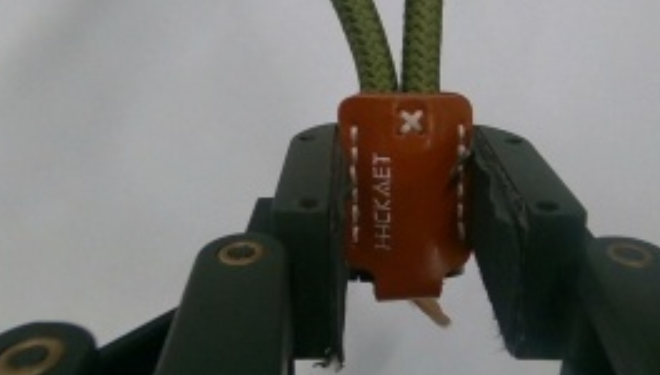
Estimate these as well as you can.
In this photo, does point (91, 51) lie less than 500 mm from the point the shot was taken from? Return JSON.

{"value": true}

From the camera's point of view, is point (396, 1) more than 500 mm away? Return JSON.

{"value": false}

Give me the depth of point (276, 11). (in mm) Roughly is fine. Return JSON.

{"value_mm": 219}

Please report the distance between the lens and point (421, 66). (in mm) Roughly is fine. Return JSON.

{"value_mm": 99}

